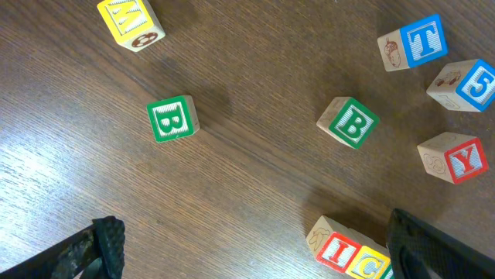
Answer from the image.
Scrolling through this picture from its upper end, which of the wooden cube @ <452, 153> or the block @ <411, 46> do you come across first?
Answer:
the block
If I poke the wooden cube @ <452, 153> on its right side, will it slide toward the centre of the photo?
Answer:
yes
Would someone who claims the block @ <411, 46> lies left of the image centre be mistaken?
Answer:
yes
